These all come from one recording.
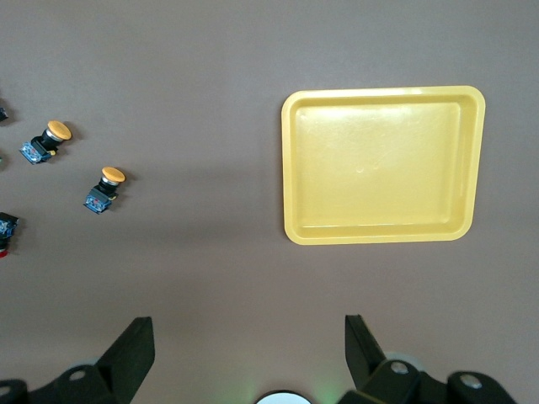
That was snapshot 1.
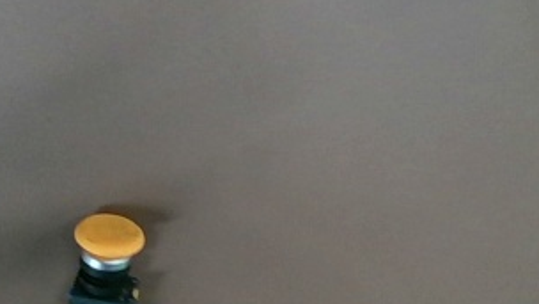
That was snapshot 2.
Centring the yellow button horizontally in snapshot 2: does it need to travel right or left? right
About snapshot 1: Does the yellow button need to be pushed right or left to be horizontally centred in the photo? right
